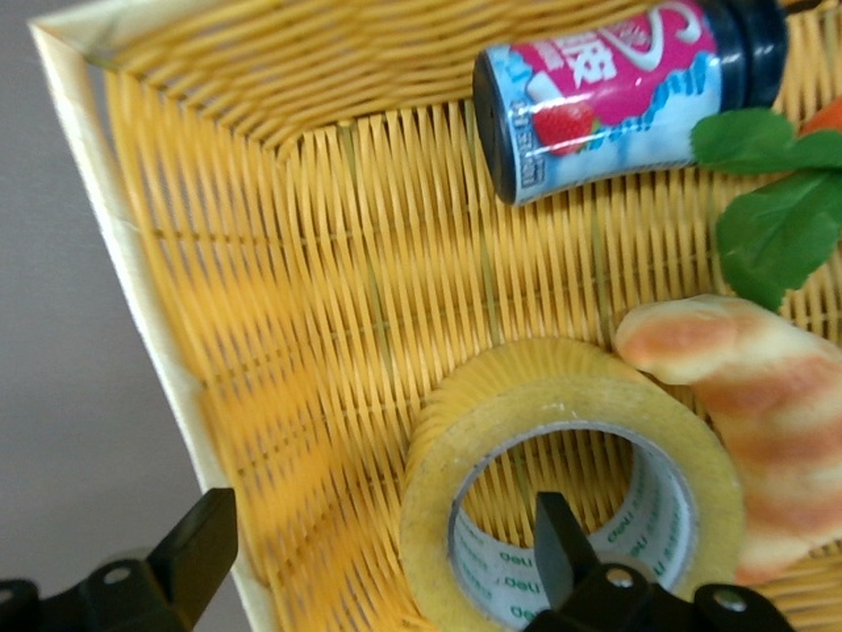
If you stood in front of the camera looking at it, would the croissant toy near [765, 375] be on your right?
Answer:
no
If the robot grabbed the croissant toy near [765, 375] when it meant to grab the tape near [524, 391], did it err to the left or right?
Answer:
right
